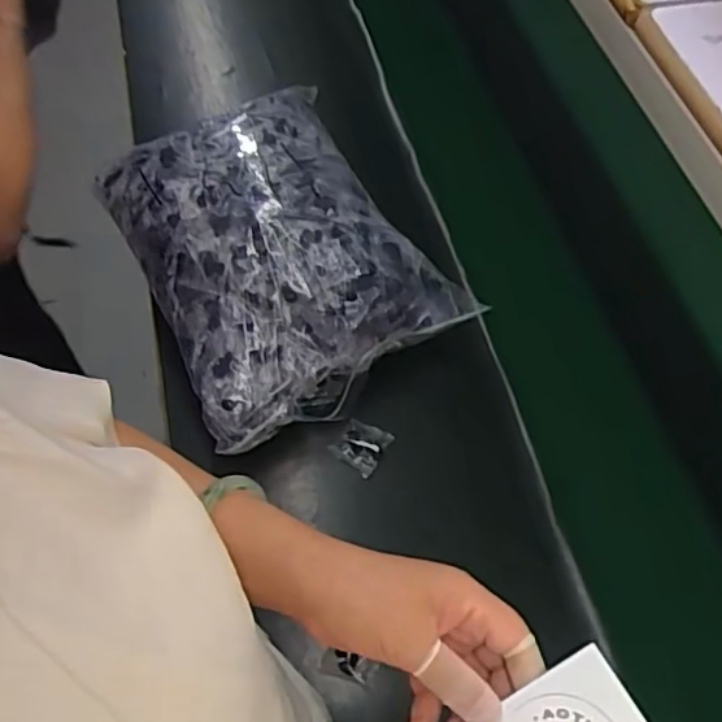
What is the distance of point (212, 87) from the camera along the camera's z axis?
1.105 m

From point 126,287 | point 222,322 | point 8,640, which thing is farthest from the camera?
point 126,287

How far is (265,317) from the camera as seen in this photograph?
0.748 m

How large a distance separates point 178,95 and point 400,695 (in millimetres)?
906

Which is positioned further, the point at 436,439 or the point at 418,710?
the point at 436,439

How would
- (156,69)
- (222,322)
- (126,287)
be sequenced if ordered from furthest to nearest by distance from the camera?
(156,69) > (126,287) > (222,322)

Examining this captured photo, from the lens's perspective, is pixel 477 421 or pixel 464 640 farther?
pixel 477 421

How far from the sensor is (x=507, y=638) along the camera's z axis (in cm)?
36.0

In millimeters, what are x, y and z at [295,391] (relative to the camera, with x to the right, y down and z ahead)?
(-68, 32, 763)

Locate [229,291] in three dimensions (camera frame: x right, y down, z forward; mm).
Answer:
(-135, -71, 754)

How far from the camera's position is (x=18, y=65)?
64.8 cm

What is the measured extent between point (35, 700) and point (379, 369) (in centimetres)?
66.9

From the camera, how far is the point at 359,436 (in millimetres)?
796

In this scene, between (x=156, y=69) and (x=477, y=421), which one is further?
(x=156, y=69)

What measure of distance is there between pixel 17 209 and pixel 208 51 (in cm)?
67.7

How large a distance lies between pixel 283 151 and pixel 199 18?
1.630ft

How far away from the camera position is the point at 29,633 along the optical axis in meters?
0.252

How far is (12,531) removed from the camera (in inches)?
10.18

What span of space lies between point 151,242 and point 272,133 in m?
0.187

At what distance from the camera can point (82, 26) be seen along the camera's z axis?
1.602 metres

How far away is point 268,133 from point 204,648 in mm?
663

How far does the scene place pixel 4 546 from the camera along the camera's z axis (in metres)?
0.255

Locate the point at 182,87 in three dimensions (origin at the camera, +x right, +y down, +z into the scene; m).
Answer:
(-0.271, -0.416, 1.122)
